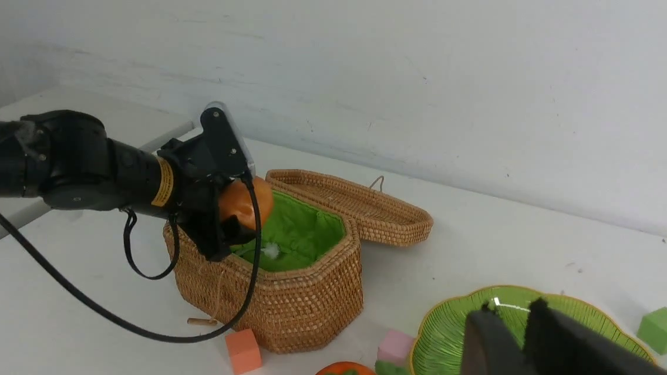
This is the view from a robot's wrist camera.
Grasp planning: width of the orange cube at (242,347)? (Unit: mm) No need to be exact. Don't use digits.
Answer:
thirty-six millimetres
